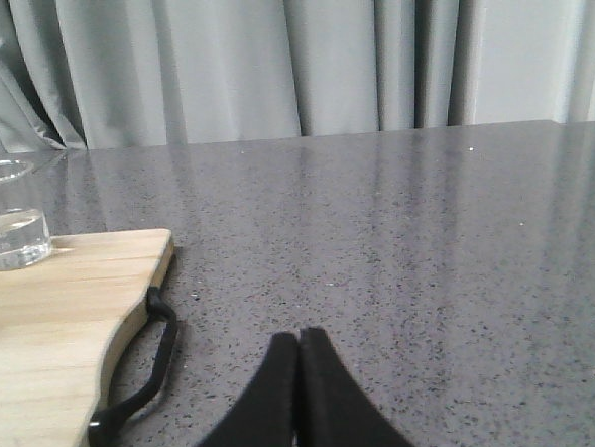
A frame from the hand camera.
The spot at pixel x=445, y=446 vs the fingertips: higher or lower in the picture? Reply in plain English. The spot at pixel x=445, y=446 is lower in the picture.
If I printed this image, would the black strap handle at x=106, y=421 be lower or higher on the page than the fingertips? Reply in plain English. In the image, the black strap handle at x=106, y=421 appears lower than the fingertips.
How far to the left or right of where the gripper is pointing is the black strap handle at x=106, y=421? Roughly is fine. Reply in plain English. Compared with the fingertips, the black strap handle at x=106, y=421 sits off to the side by 79 millimetres left.
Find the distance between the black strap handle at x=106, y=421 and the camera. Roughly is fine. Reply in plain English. In this image, the depth of the black strap handle at x=106, y=421 is roughly 200 millimetres.
